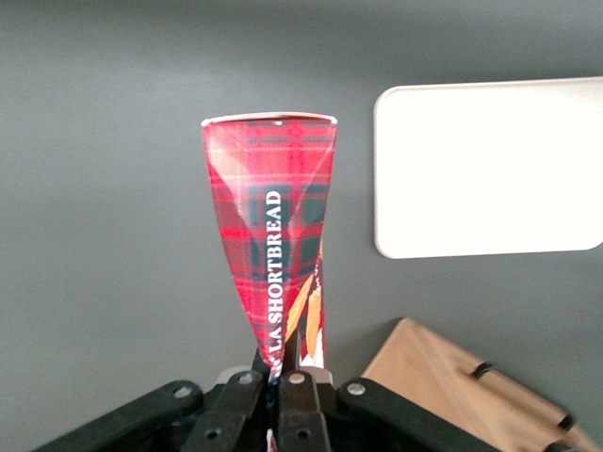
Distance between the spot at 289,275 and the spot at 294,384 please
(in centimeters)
About 3.4 cm apart.

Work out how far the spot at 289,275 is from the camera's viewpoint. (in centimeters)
About 11.8 cm from the camera.

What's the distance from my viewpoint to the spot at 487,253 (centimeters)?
That's 60.0 cm.

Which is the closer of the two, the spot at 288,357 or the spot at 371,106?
The spot at 288,357 is in front.

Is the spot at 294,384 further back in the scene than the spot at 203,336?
No

